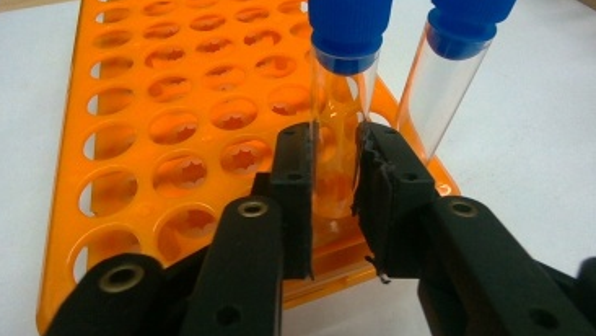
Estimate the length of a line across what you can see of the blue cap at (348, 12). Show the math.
Physical span ≈ 1.3 cm
Edge pixels: (308, 12), (390, 12)
Apparent span = 390 − 308 = 82 px
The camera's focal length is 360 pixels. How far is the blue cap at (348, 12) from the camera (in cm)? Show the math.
Depth = focal length × physical span ÷ apparent span = 360 × 1.3 ÷ 82 = 5.7 cm
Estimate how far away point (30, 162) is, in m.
0.182
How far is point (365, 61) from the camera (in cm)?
6.2
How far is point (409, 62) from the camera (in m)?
0.232
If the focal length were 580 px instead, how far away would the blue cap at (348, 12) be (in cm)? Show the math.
Depth = focal length × physical span ÷ apparent span = 580 × 1.3 ÷ 82 = 9.2 cm
